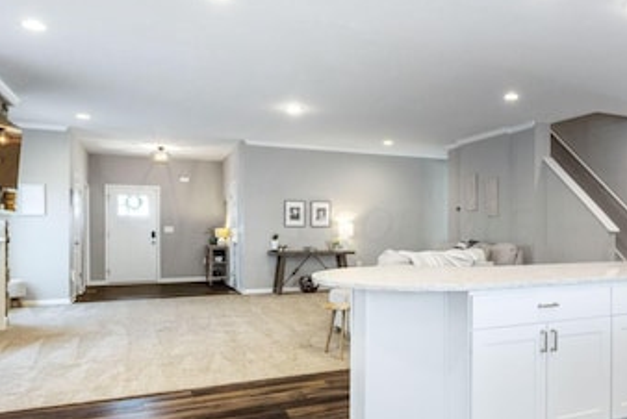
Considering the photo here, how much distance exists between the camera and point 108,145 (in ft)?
35.1

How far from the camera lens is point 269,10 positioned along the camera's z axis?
389 cm

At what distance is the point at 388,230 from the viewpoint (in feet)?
34.5

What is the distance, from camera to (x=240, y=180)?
9.88 meters

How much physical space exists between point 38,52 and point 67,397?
292cm

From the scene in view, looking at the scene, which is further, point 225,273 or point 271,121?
point 225,273

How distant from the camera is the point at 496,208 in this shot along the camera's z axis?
318 inches

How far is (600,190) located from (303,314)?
4907 mm

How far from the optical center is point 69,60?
5.35 m

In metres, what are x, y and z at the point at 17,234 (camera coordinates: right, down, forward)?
(-4.06, 0.37, 8.62)

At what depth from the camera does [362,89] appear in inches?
235

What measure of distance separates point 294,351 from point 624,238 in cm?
537

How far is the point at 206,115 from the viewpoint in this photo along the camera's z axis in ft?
25.1

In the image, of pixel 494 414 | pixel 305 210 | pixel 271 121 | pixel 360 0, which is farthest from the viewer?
pixel 305 210

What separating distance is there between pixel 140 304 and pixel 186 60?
4.46 meters

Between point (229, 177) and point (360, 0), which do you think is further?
point (229, 177)

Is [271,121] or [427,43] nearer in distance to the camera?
[427,43]

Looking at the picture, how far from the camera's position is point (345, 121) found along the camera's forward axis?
25.4 feet

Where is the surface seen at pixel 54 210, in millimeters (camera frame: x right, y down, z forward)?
(-3601, 28, 8657)

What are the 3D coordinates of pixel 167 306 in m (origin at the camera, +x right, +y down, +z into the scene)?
(-1.97, 1.39, 8.18)

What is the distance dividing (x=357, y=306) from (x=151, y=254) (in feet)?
31.6

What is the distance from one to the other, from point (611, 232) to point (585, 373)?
4.37 m

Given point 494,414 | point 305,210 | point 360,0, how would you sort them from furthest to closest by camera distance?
point 305,210, point 360,0, point 494,414
